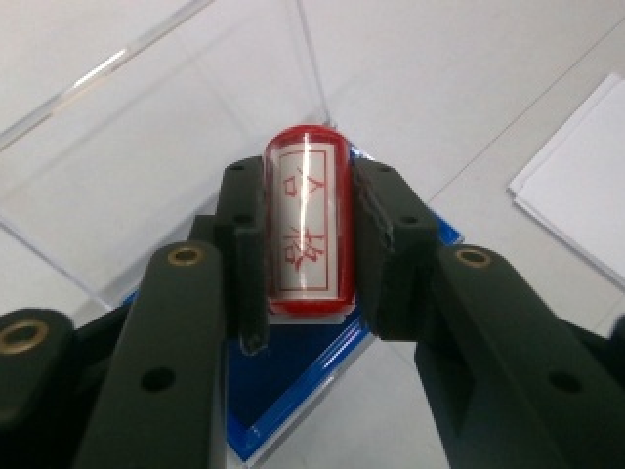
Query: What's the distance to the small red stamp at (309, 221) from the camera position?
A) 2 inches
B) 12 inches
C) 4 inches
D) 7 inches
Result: C
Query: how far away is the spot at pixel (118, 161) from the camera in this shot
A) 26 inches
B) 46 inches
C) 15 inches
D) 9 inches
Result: D
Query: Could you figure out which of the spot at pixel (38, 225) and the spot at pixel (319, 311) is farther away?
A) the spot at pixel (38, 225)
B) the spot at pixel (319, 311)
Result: A
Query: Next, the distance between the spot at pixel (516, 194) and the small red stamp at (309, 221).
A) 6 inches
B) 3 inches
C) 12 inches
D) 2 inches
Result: A
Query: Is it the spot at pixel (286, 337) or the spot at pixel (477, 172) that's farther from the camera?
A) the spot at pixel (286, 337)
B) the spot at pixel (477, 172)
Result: B
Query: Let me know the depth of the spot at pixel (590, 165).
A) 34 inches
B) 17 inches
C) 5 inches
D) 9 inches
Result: D
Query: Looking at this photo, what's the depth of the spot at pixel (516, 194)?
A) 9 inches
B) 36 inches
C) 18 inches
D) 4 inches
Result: A
